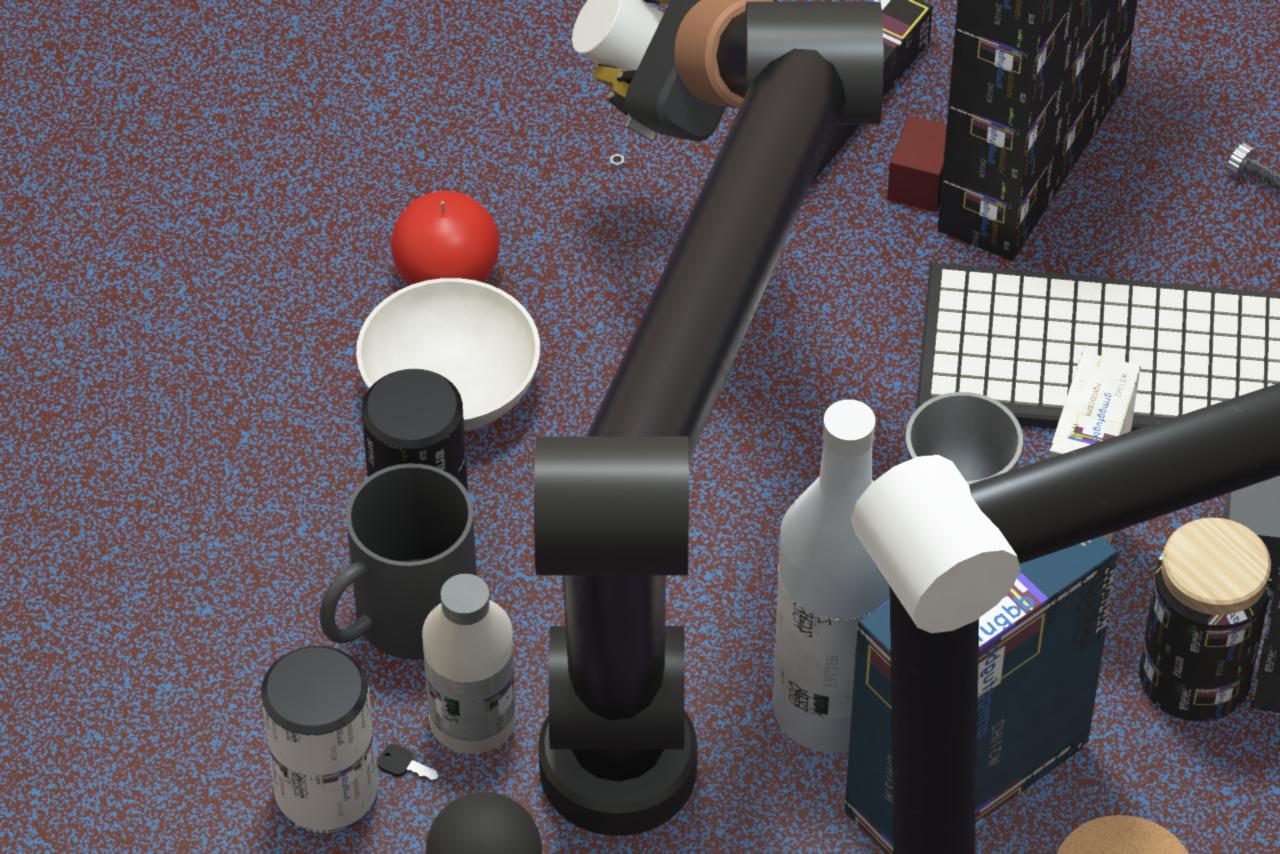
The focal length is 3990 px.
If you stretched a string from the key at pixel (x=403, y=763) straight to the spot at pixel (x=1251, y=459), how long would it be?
The key at pixel (x=403, y=763) and the spot at pixel (x=1251, y=459) sit about 0.82 metres from each other.
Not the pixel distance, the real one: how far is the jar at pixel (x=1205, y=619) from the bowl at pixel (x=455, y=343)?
The jar at pixel (x=1205, y=619) and the bowl at pixel (x=455, y=343) are 0.58 metres apart.
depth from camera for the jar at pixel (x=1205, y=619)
From the viewpoint of this photo, the jar at pixel (x=1205, y=619) is 2.48 metres away.
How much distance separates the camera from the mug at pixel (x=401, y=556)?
The camera is separated from the mug at pixel (x=401, y=556) by 2.65 metres.
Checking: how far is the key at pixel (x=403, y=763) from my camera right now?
Along the camera's viewing axis, the key at pixel (x=403, y=763) is 2.56 metres out.
